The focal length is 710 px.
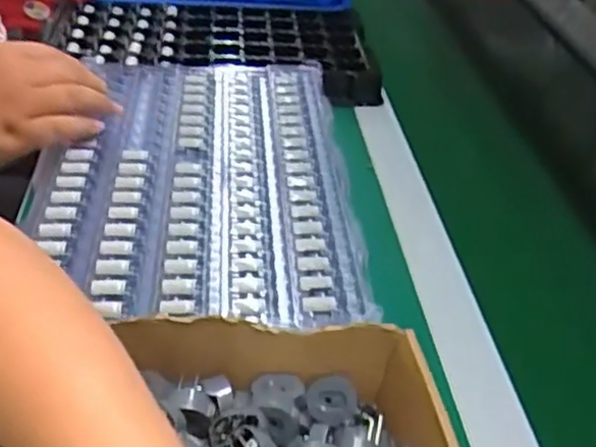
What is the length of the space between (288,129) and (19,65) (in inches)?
8.60

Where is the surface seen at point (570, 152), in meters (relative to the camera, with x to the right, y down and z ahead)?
(0.588, -0.154, 1.530)

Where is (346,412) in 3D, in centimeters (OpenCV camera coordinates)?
(2.7, 10.4, 38.7)

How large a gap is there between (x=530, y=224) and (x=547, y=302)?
0.169 metres

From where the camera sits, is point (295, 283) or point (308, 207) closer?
point (295, 283)

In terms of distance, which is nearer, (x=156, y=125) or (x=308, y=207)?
(x=308, y=207)

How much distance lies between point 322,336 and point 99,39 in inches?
19.95

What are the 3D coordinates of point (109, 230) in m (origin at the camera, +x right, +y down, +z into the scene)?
(-0.127, 0.005, 0.481)

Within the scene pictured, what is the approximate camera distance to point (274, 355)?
39.1 centimetres

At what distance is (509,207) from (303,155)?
0.914m

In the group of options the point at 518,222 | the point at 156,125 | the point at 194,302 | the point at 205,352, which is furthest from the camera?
the point at 518,222

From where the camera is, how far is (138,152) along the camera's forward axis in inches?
22.14

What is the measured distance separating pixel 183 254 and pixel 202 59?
32.6 centimetres

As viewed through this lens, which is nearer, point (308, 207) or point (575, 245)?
point (308, 207)

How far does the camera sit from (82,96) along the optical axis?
0.559 metres

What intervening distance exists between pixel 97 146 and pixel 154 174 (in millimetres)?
57

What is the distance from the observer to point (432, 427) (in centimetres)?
34.2

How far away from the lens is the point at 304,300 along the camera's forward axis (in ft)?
1.430

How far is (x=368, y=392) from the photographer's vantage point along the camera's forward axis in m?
0.395

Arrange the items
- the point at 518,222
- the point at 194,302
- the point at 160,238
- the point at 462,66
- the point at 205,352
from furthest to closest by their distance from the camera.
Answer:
the point at 518,222 → the point at 462,66 → the point at 160,238 → the point at 194,302 → the point at 205,352

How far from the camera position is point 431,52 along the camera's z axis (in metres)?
1.076

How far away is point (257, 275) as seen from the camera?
1.506 ft

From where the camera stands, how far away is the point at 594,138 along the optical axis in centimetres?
149.1
